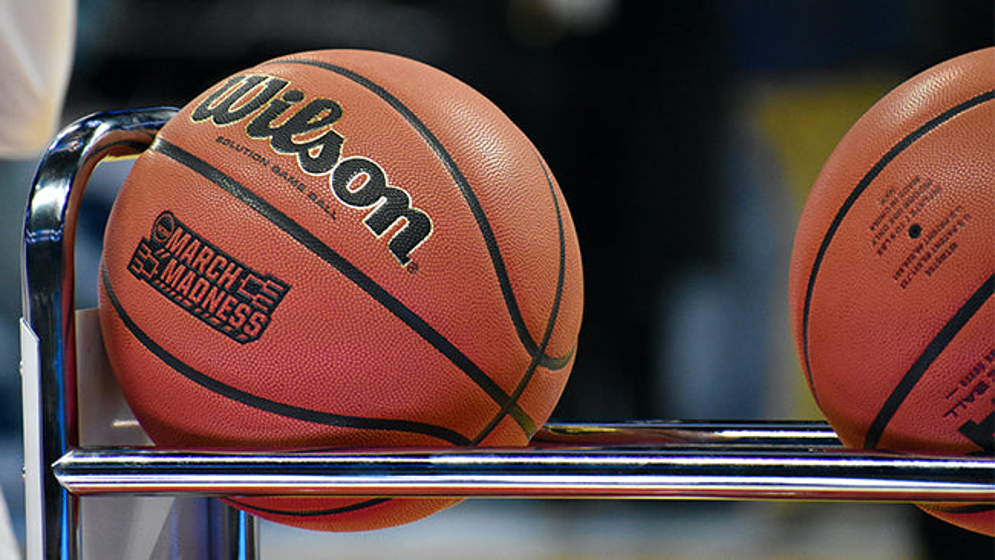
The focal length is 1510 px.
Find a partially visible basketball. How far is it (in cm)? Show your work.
Position in the image: (905, 274)
Endpoints: (914, 77), (923, 508)
Apparent size = √((923 - 914)² + (508 - 77)²) = 431 px
True size ≈ 21.2 cm
Depth = focal length × true size / apparent size = 1510 × 21.2 / 431 = 74.3 cm
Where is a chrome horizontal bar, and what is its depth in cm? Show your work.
Position in the image: (544, 475)
Endpoints: (54, 467), (988, 475)
Apparent size = √((988 - 54)² + (475 - 467)²) = 934 px
True size ≈ 42.6 cm
Depth = focal length × true size / apparent size = 1510 × 42.6 / 934 = 68.9 cm
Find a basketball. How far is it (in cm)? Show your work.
Position in the image: (339, 271)
Endpoints: (100, 271), (577, 276)
Apparent size = √((577 - 100)² + (276 - 271)²) = 477 px
True size ≈ 24.6 cm
Depth = focal length × true size / apparent size = 1510 × 24.6 / 477 = 77.9 cm
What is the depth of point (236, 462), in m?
0.72
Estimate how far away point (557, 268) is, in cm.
81.8
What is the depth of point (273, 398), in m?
0.76
